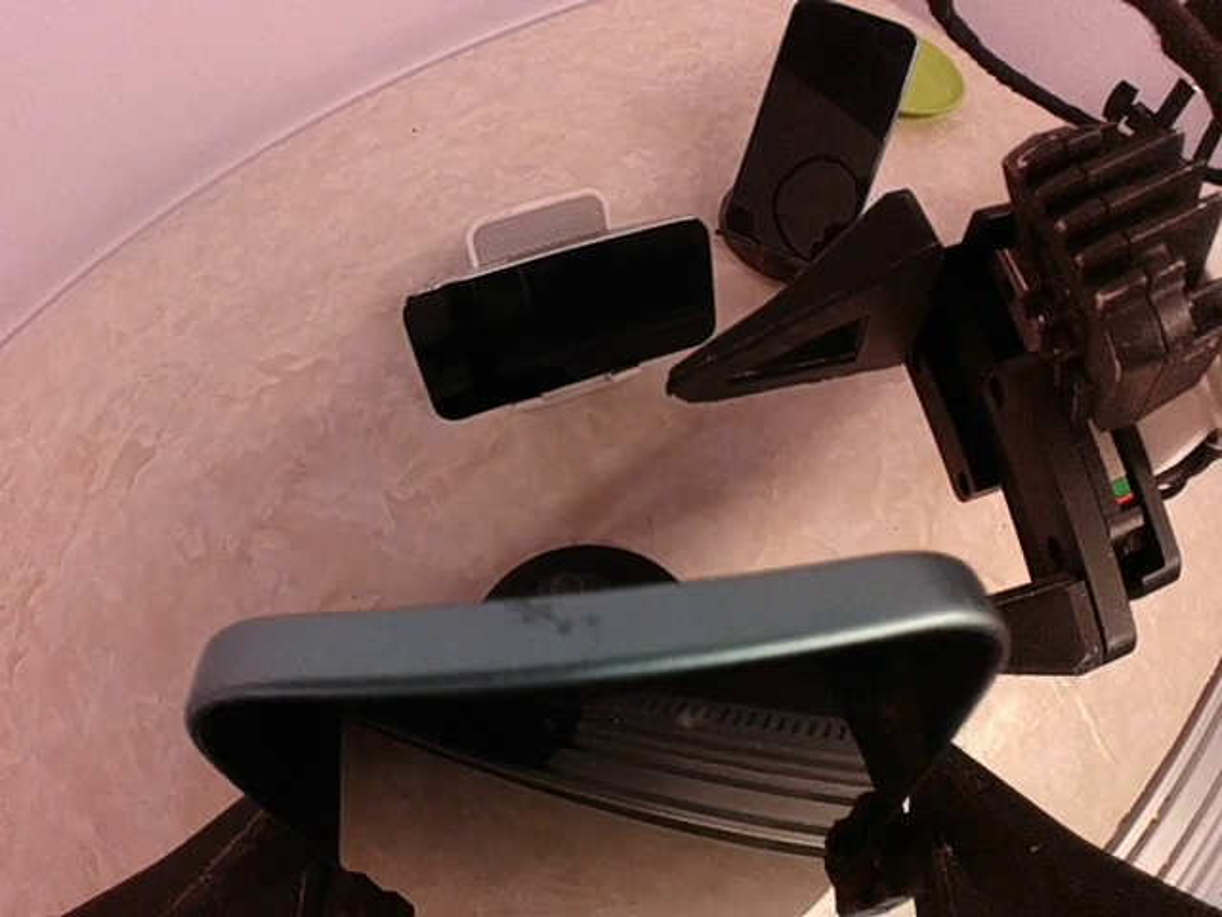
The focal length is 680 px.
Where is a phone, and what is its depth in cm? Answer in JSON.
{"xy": [537, 325], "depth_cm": 30.2}
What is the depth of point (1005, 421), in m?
0.137
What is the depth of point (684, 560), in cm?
31.5
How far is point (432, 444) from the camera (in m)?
0.338
